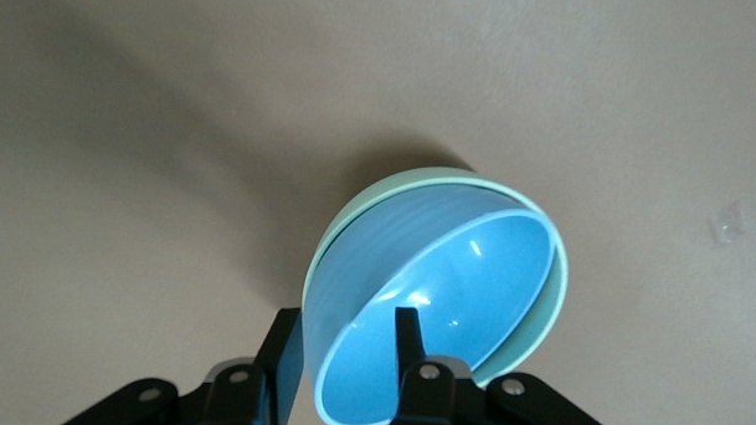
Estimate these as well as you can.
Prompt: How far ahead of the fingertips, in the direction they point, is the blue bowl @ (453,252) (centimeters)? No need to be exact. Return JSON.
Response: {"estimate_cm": 11}

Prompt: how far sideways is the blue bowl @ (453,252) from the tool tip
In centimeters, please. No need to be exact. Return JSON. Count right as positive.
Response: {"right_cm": 5}

